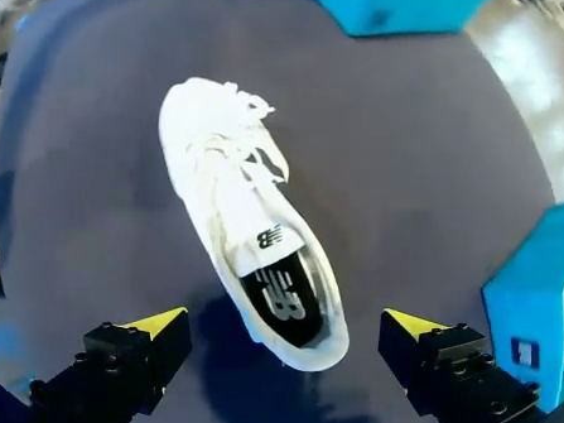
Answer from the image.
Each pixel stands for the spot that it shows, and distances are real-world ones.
From the spot at <357, 39> to the spot at <314, 388> it is 47.1 cm.
Measured in 3D, the distance from the spot at <153, 102> to the spot at <92, 115> is 9.5 cm.
Checking the spot at <153, 102> against the spot at <162, 309>, the one with less depth is the spot at <162, 309>.
The picture puts the spot at <357, 39> at a depth of 33.0 cm.
For the spot at <101, 293> versus the spot at <341, 111>, closer to the camera is the spot at <101, 293>.
In this image, the depth of the spot at <314, 388> is roughly 24.7 cm.
The distance between the lens and the spot at <92, 115> is 27.5 cm.
distance from the spot at <101, 293> to the spot at <341, 111> is roughly 35.7 cm
